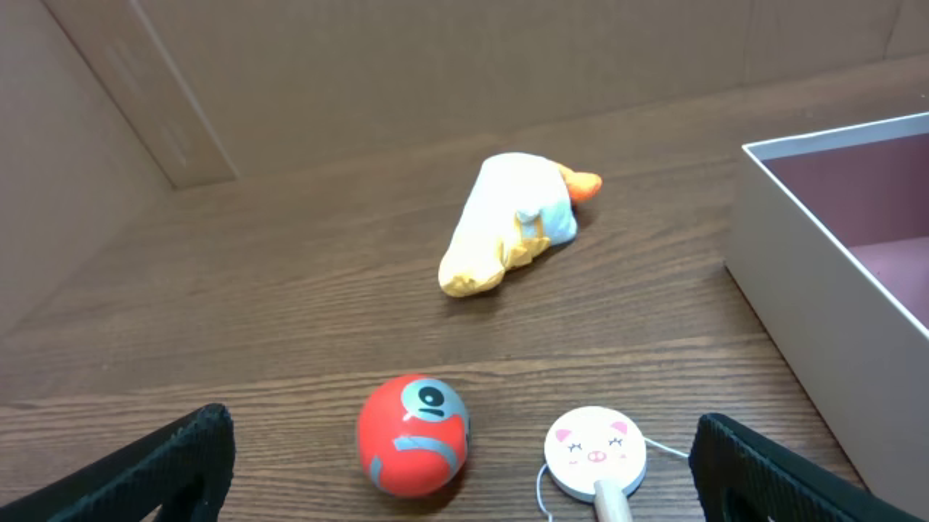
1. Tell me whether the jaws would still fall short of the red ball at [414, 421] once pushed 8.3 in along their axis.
no
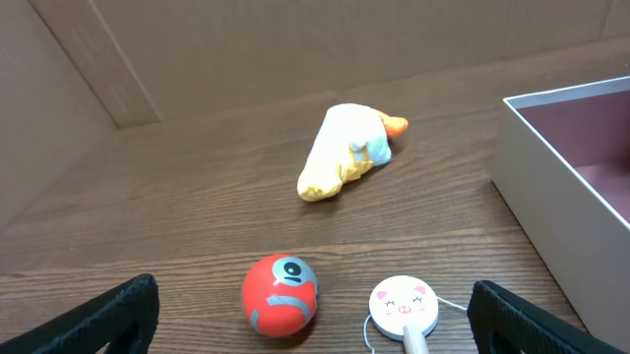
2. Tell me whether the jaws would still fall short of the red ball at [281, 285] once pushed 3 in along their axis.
yes
